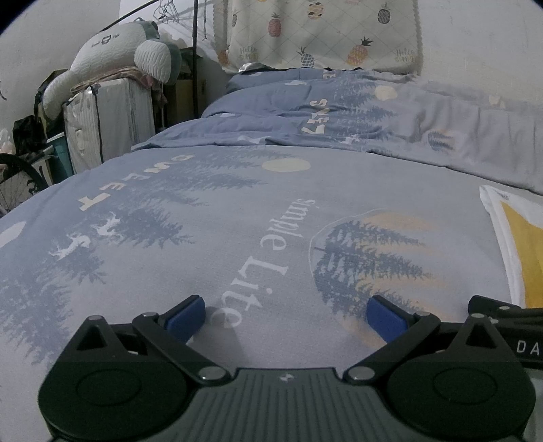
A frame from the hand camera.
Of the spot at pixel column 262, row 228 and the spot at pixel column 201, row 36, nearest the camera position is the spot at pixel column 262, row 228.
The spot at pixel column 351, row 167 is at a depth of 40.4 centimetres.
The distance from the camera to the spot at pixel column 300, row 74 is 105.1 centimetres.
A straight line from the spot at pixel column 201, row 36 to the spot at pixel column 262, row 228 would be 150.8 centimetres long.
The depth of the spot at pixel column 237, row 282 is 17.3 centimetres.
